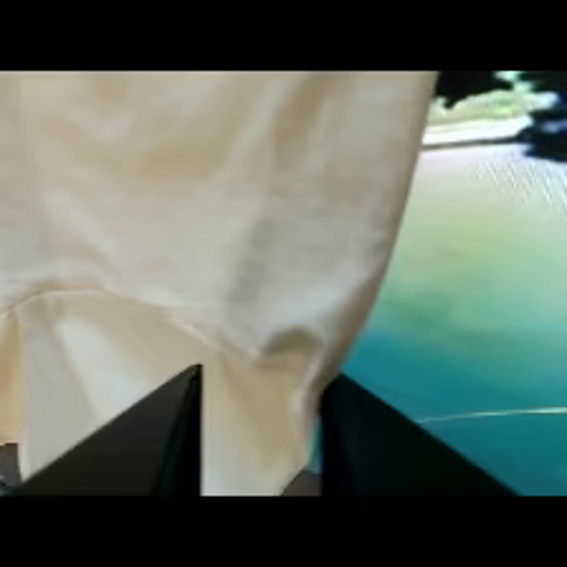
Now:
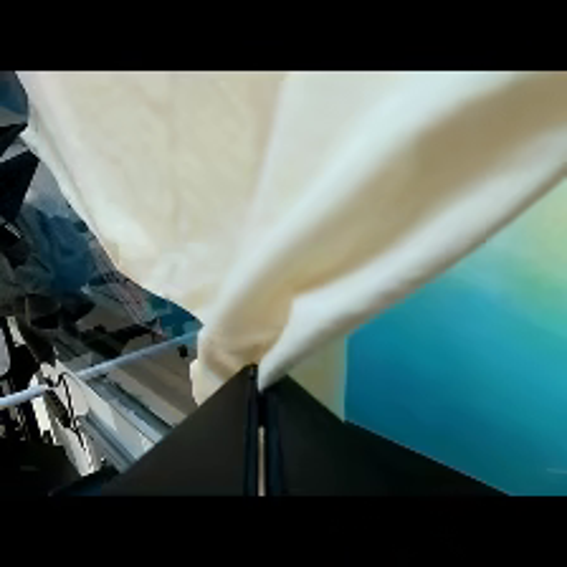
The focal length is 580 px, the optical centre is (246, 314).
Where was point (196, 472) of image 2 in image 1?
on the gripper
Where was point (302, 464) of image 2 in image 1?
on the gripper
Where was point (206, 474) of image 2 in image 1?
on the gripper
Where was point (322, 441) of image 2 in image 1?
on the gripper
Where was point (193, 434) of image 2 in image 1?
on the gripper
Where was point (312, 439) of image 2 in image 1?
on the gripper
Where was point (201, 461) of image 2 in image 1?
on the gripper
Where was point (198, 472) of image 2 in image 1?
on the gripper
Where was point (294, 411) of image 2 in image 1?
on the gripper
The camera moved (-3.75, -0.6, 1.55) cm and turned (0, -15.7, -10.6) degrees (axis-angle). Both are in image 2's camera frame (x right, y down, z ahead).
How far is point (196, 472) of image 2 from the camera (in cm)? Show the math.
Same point in image 1: it moves with the camera, so can't triangulate
Estimated depth ≈ 10.4 cm
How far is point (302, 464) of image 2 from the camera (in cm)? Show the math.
Same point in image 1: it moves with the camera, so can't triangulate
Estimated depth ≈ 10.8 cm
